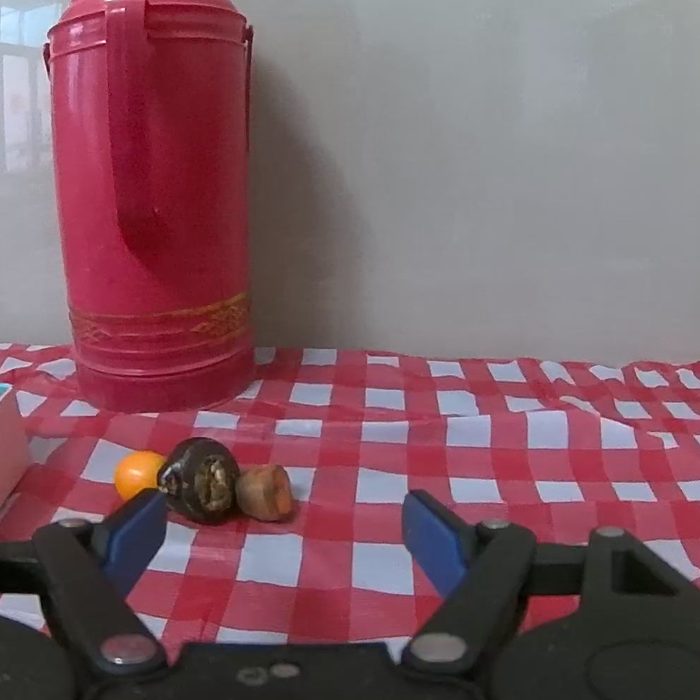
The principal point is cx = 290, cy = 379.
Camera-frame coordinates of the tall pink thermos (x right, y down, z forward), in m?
-0.079, -0.121, 0.304
